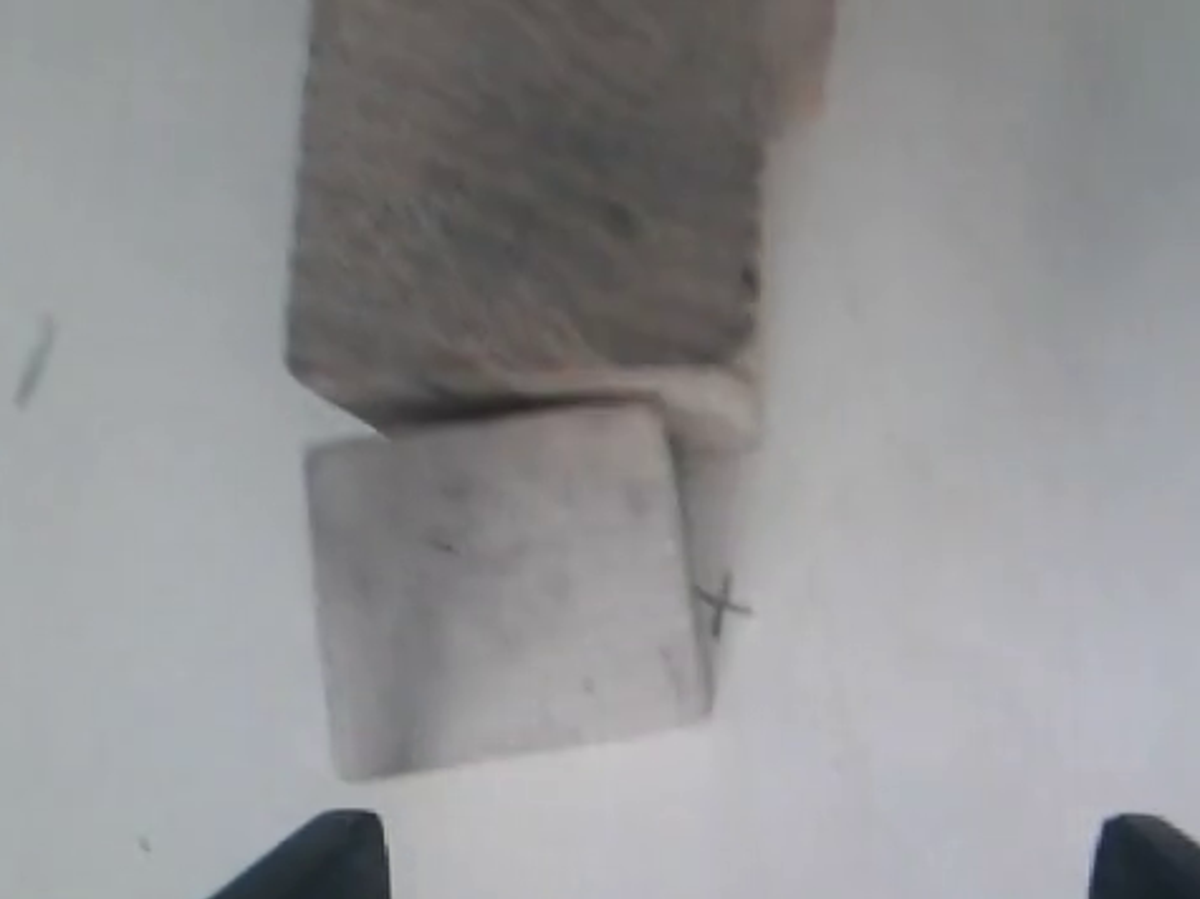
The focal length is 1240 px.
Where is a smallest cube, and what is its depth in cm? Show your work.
Location: (506, 594)
Endpoints: (316, 614), (689, 563)
Size in the image = √((689 - 316)² + (614 - 563)²) = 376 px
Real size ≈ 4.0 cm
Depth = focal length × real size / size in the image = 1240 × 4.0 / 376 = 13.2 cm
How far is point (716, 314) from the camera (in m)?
0.126
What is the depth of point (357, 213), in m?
0.128
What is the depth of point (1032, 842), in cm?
16.8
